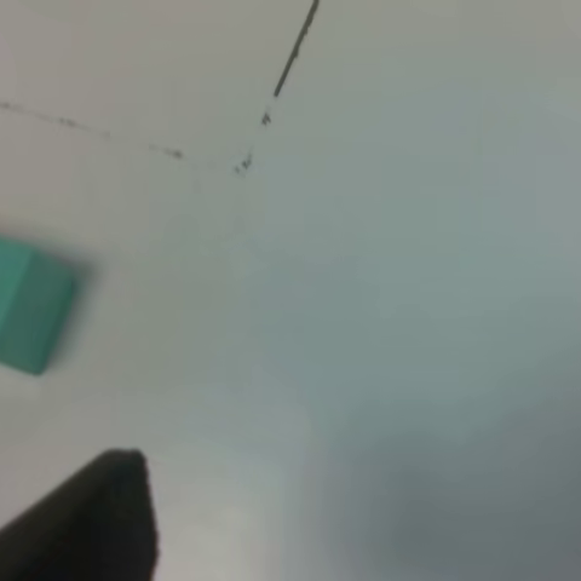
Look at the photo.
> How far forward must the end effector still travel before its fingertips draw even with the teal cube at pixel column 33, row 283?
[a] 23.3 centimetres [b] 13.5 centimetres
b
